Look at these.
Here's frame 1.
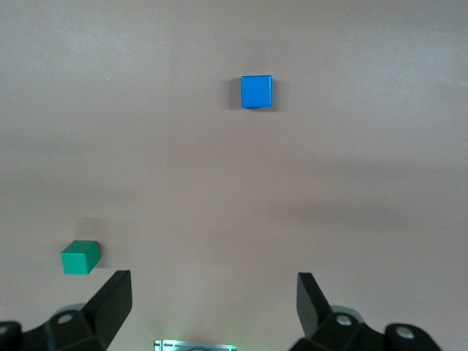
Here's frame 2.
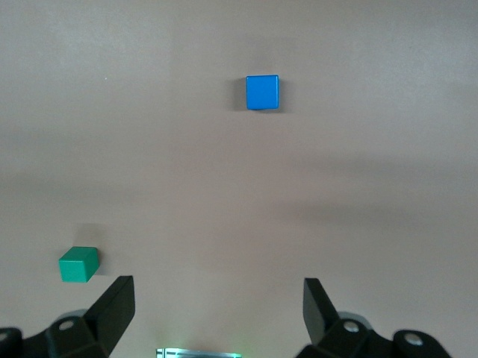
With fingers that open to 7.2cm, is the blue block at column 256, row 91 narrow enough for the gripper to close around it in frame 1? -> Yep
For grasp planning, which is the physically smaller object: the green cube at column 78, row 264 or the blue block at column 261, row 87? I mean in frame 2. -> The blue block
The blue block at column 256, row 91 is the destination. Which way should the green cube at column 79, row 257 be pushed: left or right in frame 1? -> Right
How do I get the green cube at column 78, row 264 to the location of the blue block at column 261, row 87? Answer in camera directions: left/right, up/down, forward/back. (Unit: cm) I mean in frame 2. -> Right 33.6cm, then up 29.9cm, then back 10.1cm
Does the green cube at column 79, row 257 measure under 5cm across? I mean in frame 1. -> Nope
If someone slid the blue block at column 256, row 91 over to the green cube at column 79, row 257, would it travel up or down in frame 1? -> Down
